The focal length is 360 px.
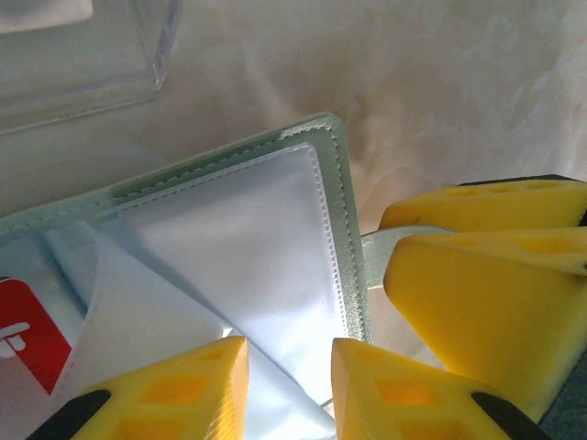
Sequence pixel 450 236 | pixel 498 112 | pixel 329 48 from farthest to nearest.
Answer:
pixel 498 112
pixel 329 48
pixel 450 236

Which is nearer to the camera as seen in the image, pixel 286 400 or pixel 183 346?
pixel 183 346

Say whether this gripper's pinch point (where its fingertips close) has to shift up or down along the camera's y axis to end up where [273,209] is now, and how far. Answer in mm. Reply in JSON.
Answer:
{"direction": "up", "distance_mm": 38}

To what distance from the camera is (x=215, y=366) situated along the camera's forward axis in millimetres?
73

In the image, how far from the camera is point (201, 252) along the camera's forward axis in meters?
0.08

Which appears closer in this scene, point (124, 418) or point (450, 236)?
point (124, 418)

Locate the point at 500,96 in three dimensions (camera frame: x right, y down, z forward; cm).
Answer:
(9.8, -5.8, 16.4)

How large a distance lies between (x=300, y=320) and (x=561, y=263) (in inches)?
2.49

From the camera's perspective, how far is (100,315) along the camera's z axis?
0.247 feet

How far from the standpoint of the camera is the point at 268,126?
10.3 cm

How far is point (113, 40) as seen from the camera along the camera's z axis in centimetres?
7.6

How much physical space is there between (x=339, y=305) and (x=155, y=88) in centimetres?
7.7

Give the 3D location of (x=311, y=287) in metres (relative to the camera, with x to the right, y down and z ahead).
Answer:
(0.007, 0.018, 0.101)

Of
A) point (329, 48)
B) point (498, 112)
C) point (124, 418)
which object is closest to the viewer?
point (124, 418)

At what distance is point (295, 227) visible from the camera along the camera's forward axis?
0.09m

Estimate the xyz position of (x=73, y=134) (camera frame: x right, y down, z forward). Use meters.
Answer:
(-0.047, -0.019, 0.078)

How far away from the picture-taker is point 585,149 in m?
0.23

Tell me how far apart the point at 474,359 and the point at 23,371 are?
0.09m

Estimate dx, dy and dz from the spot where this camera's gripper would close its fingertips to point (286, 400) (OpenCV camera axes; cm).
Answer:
(-0.1, 1.9, 1.5)

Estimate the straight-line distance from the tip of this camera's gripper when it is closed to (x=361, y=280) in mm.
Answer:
32

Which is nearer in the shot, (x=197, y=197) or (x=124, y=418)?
(x=124, y=418)

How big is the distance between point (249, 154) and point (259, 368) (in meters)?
0.06

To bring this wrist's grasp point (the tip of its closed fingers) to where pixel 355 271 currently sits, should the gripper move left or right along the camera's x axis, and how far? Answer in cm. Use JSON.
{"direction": "right", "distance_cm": 2.0}

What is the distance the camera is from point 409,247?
80mm

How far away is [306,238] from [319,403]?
0.06 metres

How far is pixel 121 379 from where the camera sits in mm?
68
